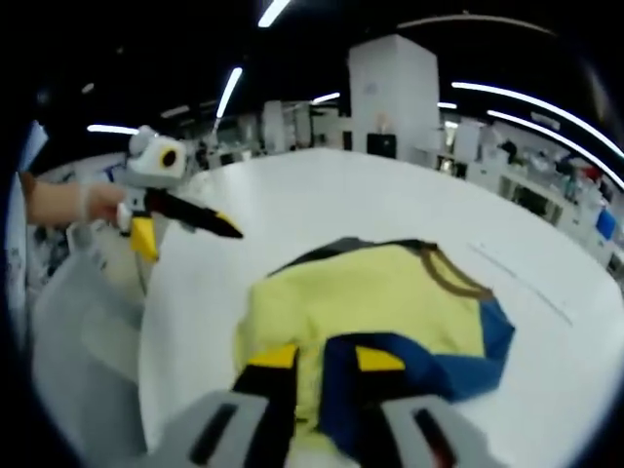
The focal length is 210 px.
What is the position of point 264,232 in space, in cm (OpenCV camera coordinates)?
(-11.4, -3.7, 40.3)

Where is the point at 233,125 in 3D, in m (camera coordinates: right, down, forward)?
(-2.381, -3.422, 4.445)

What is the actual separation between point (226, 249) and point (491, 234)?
588 mm

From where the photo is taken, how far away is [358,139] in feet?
9.285

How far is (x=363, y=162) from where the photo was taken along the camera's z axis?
3.429 feet

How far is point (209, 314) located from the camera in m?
0.229

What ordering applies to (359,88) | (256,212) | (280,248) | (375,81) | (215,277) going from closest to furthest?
(215,277) → (280,248) → (256,212) → (375,81) → (359,88)

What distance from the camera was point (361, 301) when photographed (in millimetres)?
217

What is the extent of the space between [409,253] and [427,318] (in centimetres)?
11.9

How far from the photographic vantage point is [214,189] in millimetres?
760

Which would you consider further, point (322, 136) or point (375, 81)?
point (322, 136)

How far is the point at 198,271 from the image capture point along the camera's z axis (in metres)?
0.305

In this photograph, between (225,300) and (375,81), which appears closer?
(225,300)

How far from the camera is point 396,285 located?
249 mm

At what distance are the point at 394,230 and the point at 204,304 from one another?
35.7cm

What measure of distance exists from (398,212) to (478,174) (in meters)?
1.962

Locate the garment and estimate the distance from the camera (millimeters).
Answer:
[380, 302], 225 millimeters

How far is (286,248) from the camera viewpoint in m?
0.350
